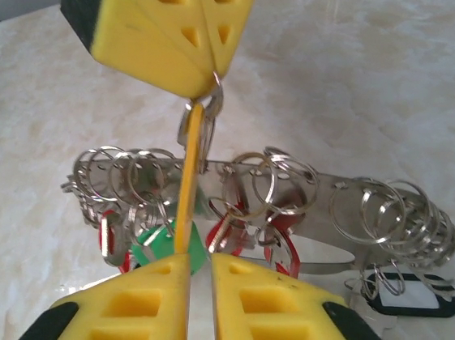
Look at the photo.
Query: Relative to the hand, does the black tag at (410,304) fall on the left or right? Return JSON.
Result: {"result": "right"}
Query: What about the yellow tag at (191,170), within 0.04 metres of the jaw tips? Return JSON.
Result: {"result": true}
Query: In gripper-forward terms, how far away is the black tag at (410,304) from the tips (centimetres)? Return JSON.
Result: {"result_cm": 5.1}
